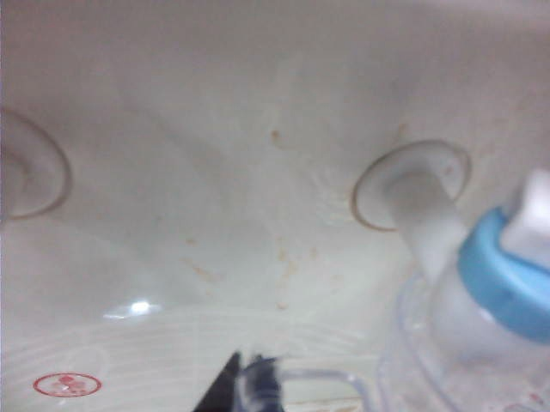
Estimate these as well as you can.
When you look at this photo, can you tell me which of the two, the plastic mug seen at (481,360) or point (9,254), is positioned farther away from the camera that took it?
Point (9,254).
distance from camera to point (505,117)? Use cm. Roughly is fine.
10 cm.
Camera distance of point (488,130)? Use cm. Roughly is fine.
10 cm.
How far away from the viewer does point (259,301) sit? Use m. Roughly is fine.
0.14 m.
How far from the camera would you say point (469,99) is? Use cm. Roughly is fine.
9 cm.
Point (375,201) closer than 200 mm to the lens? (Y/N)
Y.
